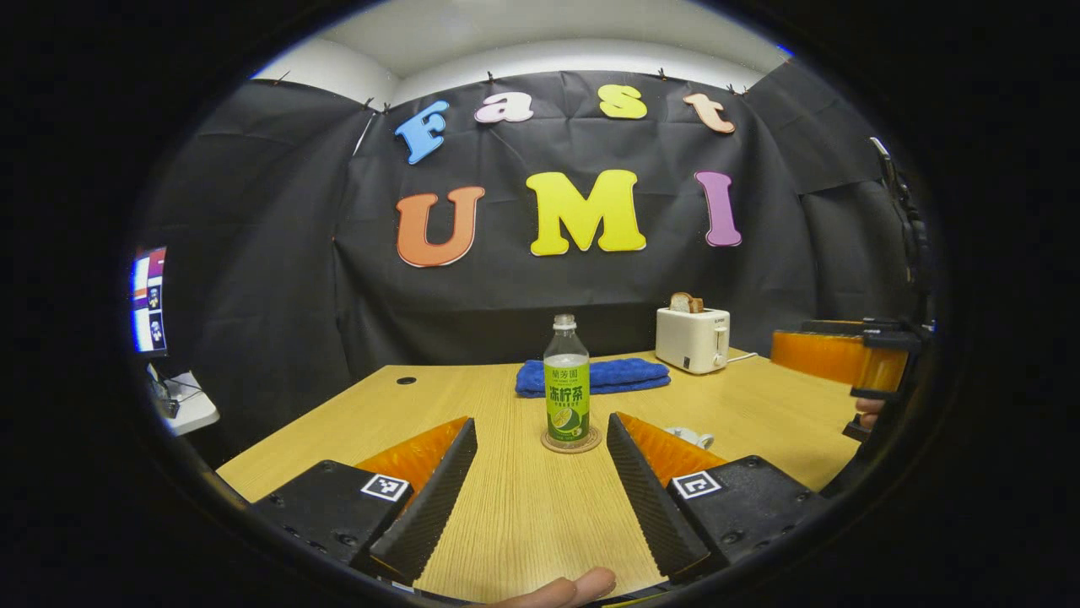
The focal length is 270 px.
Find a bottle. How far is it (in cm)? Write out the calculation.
Position in the image: (564, 355)
Edge pixels: (545, 381), (589, 380)
Span in the image = √((589 - 545)² + (381 - 380)²) = 44 px
True span ≈ 5.4 cm
Distance from the camera = focal length · true span / span in the image = 270 · 5.4 / 44 = 33.1 cm
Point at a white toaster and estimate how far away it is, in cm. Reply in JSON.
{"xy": [692, 332], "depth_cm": 53.6}
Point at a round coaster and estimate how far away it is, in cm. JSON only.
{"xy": [591, 444], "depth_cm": 31.7}
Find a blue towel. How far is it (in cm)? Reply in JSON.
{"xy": [624, 374], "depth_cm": 51.9}
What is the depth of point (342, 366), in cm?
68.6
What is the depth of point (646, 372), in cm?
51.6
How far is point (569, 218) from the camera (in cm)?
72.0
